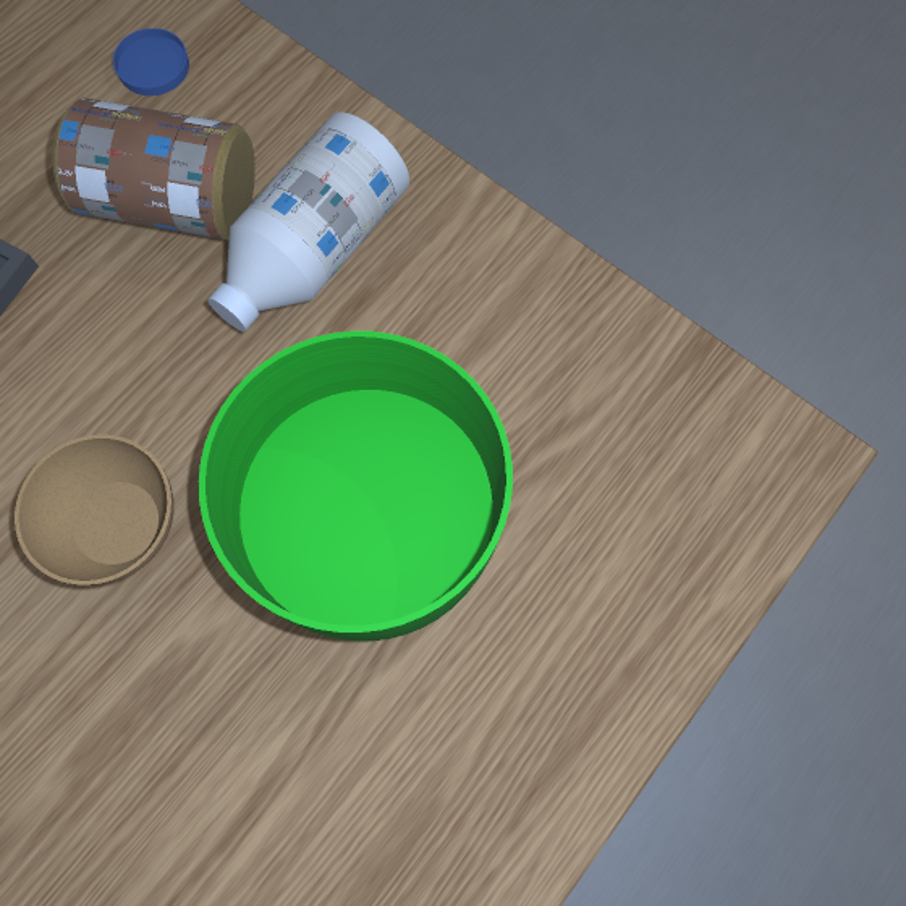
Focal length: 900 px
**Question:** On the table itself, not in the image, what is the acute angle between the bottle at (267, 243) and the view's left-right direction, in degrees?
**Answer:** 54

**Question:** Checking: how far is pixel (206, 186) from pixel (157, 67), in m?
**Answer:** 0.169

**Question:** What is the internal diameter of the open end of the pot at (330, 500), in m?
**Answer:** 0.164

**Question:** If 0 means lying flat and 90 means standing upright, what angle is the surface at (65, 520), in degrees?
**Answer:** 53

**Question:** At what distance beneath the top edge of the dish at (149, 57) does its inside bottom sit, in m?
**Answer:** 0.007

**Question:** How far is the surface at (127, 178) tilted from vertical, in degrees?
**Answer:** 45

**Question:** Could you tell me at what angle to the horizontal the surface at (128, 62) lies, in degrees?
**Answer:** 1

